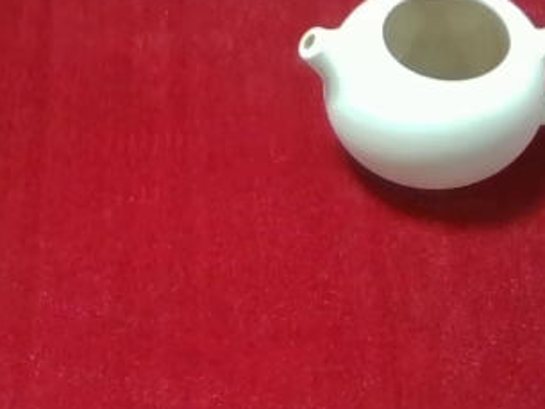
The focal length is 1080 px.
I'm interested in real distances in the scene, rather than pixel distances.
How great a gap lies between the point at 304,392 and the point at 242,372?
0.96 inches

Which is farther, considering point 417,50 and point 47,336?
point 417,50

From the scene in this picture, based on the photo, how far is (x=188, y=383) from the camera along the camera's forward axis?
40.1 cm

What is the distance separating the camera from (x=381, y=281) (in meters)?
0.431

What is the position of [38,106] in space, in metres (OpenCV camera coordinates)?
(-0.103, -0.043, 0.477)

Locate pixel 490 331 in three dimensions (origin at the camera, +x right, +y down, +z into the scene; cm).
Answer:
(8.3, 4.9, 42.0)

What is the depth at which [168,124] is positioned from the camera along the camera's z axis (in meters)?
0.473

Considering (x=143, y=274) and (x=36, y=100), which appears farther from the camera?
(x=36, y=100)

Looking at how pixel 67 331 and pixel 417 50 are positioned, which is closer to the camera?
pixel 67 331

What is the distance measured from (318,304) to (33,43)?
18.7 cm

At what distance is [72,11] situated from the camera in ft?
1.682

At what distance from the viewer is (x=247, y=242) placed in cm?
43.9

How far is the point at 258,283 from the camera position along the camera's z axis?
16.84 inches

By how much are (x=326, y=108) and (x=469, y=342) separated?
125mm

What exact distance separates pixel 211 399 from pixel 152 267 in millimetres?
63

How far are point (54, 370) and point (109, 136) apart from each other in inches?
4.49

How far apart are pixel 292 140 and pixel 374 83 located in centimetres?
6.5

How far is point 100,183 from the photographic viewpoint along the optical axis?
454mm

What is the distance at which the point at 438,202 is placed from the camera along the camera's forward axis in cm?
45.3

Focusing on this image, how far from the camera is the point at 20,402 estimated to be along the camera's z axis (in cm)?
39.4

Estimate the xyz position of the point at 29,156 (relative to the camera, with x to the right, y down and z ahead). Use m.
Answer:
(-0.104, -0.021, 0.461)
